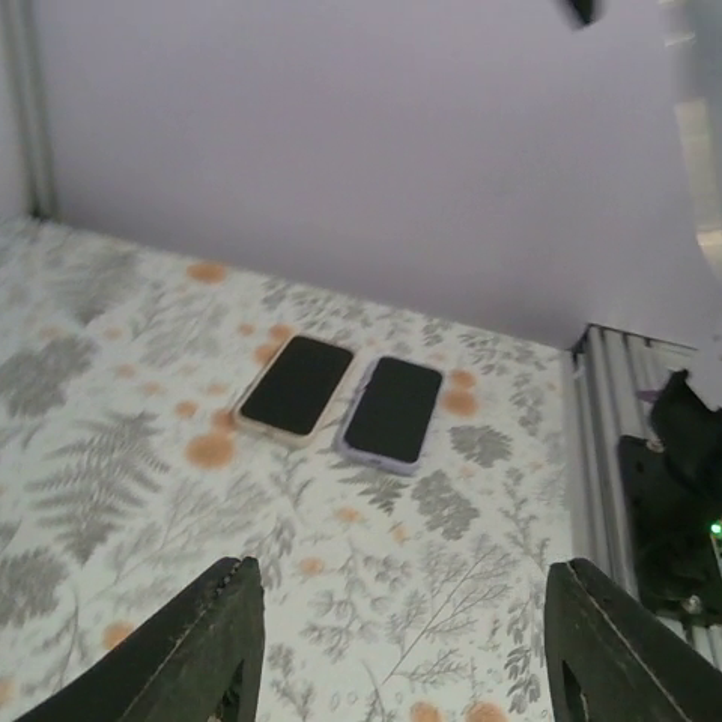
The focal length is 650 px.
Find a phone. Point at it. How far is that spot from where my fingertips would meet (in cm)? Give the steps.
Where the fingertips would meet: pixel (406, 594), depth ≈ 9.5 cm
Phone: pixel (379, 442), depth ≈ 58.2 cm
Ahead = object depth − fingertip depth = 58.2 − 9.5 = 48.7 cm
Right of the fingertips ≈ -1.4 cm
Down from the fingertips ≈ 4.0 cm
Total distance = √(ahead² + right² + down²) = √(48.7² + (-1.4)² + 4.0²) = 48.9 cm
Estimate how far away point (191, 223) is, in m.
0.833
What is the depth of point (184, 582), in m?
0.454
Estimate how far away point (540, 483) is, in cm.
59.6
